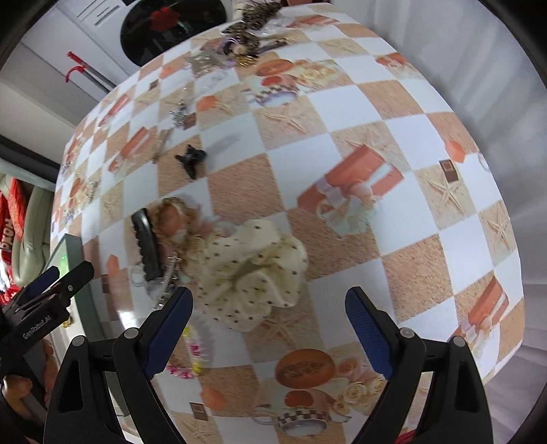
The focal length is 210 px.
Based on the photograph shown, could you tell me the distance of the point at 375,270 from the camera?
15.8cm

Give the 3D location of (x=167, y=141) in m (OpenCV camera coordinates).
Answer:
(-0.131, -0.120, 0.233)

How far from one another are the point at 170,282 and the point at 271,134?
18.4cm

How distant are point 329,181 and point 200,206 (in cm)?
12.7

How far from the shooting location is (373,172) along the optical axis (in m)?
0.172

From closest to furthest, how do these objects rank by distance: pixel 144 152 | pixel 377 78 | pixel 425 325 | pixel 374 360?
pixel 374 360 → pixel 425 325 → pixel 377 78 → pixel 144 152

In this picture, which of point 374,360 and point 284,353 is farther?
point 284,353

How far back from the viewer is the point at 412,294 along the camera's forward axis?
0.478ft

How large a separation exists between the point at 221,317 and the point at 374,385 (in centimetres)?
15.5

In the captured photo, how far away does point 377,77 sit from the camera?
0.187 m

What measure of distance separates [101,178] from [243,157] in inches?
10.33

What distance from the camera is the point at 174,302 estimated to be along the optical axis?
93 mm

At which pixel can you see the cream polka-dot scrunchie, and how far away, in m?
[253, 283], 0.141 m

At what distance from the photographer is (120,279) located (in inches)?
8.45

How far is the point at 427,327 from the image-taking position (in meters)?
0.135

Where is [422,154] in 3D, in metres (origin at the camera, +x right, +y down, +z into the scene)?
(0.158, -0.081, 0.162)

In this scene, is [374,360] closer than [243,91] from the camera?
Yes

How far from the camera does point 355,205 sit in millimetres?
171
